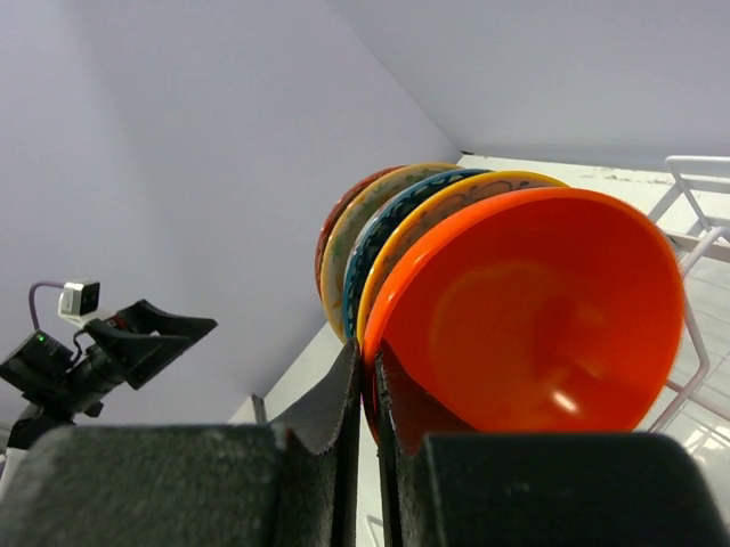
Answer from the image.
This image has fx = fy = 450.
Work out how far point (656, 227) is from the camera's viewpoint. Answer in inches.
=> 5 inches
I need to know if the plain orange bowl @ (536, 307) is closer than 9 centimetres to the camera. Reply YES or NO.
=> NO
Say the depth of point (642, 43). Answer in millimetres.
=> 442 millimetres
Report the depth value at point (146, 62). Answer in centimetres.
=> 79 centimetres
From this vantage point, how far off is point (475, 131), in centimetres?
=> 88 centimetres
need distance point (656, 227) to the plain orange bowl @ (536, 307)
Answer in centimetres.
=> 5 centimetres
